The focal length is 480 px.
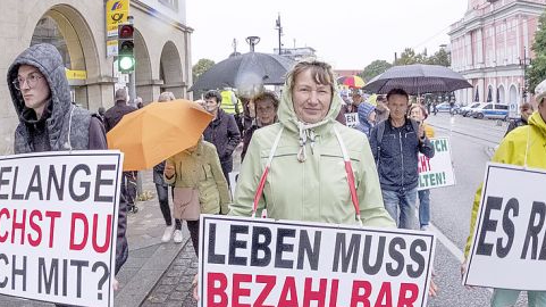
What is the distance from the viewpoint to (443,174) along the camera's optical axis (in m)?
7.31

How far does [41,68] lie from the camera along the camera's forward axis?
2.57 meters

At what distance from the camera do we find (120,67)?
8.88 metres

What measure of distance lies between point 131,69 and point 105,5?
21.8 feet

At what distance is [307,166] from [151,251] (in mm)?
4808

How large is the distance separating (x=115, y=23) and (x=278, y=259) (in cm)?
1105

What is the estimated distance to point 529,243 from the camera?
2770mm

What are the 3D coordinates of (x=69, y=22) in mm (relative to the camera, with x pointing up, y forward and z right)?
(3500, 13436, -5481)

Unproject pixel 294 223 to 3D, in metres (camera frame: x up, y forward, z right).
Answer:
(-0.33, 2.22, 0.10)

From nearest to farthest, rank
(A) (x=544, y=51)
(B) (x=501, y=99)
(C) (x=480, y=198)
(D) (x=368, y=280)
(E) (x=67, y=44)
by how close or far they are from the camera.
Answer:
(D) (x=368, y=280)
(C) (x=480, y=198)
(E) (x=67, y=44)
(A) (x=544, y=51)
(B) (x=501, y=99)

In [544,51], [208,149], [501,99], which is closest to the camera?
[208,149]

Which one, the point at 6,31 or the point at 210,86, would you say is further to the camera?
the point at 6,31

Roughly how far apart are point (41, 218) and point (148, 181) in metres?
10.2

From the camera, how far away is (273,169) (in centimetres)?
241

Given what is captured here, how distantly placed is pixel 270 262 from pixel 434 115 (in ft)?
165

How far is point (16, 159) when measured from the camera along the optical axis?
264 cm

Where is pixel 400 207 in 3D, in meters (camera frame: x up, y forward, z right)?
(-0.68, 5.87, 1.58)

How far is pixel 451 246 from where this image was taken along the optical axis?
6.57m

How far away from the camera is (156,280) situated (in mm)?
5486

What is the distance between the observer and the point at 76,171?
2450mm

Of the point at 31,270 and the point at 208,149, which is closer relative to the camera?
the point at 31,270

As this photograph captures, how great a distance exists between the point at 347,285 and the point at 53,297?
58.1 inches

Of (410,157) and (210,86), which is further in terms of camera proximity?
(210,86)
